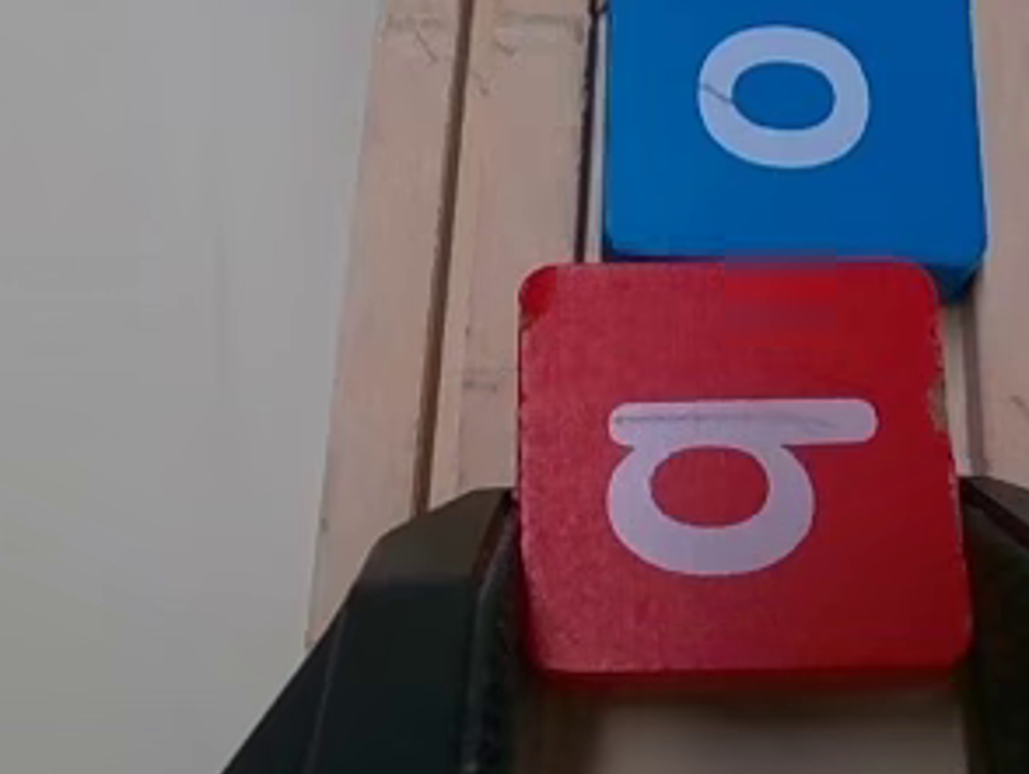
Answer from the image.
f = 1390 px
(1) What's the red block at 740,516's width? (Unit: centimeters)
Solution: 2.9 cm
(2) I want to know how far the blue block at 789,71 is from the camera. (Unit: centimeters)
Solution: 11.2 cm
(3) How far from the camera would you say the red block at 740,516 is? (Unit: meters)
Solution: 0.091 m
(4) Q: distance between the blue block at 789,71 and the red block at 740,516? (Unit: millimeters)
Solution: 41 mm
